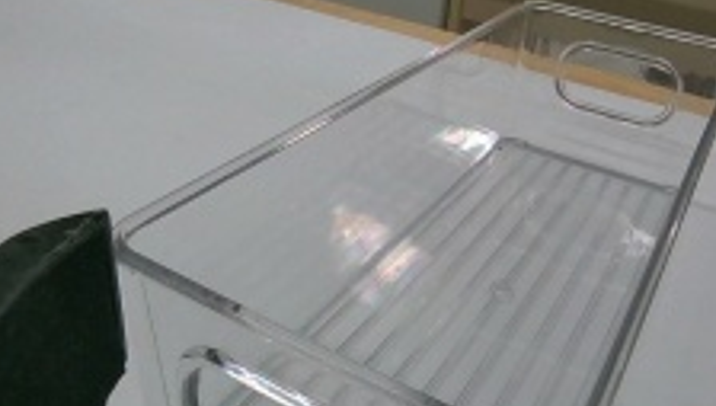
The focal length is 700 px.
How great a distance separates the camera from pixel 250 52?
44.6 cm

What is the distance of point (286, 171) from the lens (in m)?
0.189

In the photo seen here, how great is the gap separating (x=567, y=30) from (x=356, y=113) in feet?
0.505

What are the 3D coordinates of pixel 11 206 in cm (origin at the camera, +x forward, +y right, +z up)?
(27.7, -13.7, -0.1)

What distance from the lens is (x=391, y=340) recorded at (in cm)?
22.5

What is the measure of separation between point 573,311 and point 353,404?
0.149 m

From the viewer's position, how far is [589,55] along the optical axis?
0.320m

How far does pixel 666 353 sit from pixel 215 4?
0.419m

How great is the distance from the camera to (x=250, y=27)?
0.488 m

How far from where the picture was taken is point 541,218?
0.969ft

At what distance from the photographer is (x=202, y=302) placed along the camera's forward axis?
12.6 centimetres

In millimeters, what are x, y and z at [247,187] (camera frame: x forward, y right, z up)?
(175, -27, 4)

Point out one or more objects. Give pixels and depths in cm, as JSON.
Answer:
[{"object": "bin", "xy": [474, 254], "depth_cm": 26.9}]

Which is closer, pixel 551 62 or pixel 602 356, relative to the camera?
pixel 602 356

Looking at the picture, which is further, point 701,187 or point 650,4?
point 650,4

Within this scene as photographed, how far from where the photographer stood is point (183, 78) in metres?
0.400

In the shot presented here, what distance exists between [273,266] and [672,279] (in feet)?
0.530

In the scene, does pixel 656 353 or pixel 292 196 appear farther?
pixel 656 353
